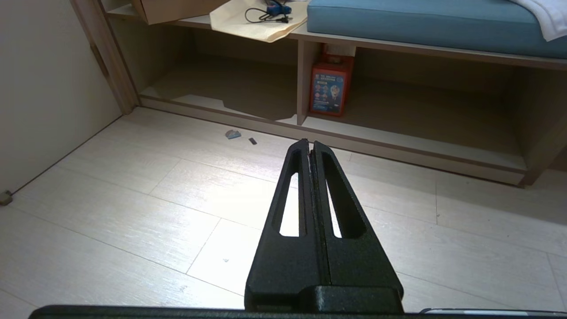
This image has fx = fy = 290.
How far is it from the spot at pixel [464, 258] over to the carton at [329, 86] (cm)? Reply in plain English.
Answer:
About 71.3 cm, straight-line.
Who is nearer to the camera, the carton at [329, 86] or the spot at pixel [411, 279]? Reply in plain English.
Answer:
Looks like the spot at pixel [411, 279].
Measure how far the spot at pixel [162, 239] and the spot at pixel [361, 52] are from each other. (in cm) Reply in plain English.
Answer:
Roughly 113.5 cm.
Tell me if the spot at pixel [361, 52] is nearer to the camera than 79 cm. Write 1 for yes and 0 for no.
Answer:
0
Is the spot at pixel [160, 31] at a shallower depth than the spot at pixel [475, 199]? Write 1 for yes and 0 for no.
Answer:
0
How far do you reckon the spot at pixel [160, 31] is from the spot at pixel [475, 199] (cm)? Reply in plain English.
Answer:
That's roughly 148.7 cm.
